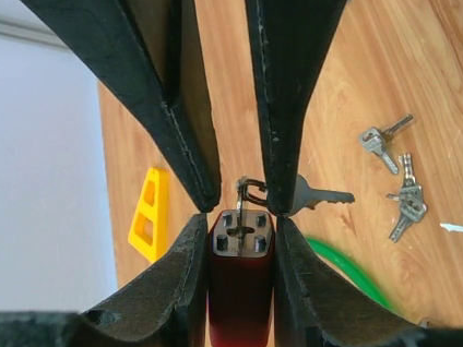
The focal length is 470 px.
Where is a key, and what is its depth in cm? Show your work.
Location: (370, 138)
Edges: (364, 132), (397, 164)
Size in the image = √((397 - 364)² + (164 - 132)²) = 46 px
Real size ≈ 3.5 cm
Depth = focal length × real size / size in the image = 470 × 3.5 / 46 = 35.8 cm
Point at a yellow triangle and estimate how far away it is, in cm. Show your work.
Location: (149, 224)
Edges: (146, 257), (150, 167)
Size in the image = √((150 - 146)² + (257 - 167)²) = 90 px
Real size ≈ 12.7 cm
Depth = focal length × real size / size in the image = 470 × 12.7 / 90 = 66.3 cm
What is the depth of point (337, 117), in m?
0.414
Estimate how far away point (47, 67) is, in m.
0.891
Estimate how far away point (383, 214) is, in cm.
36.9
